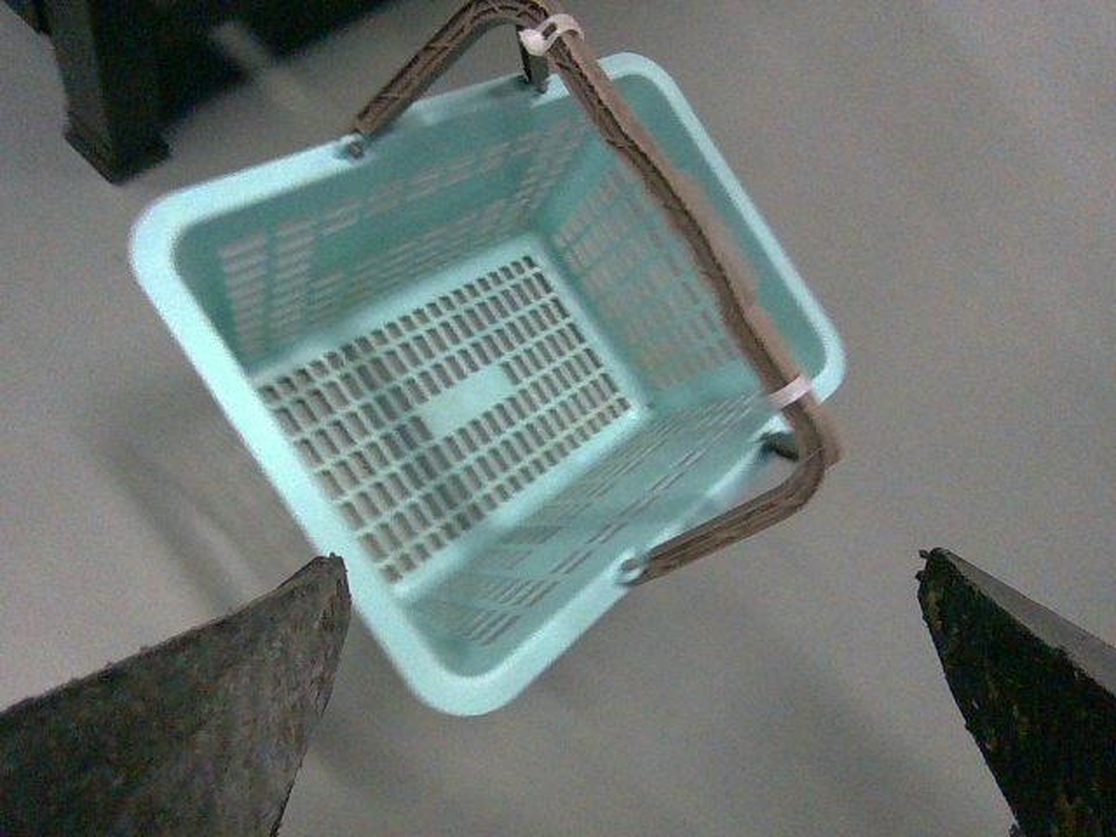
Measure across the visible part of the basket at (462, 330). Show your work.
True span ≈ 27.5 cm
Opposite edges: (361, 114), (663, 572)
Apparent span = sqrt((663 - 361)^2 + (572 - 114)^2) = 549 px
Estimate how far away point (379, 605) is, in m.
0.316
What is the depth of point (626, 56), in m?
0.479
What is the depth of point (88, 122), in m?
0.420
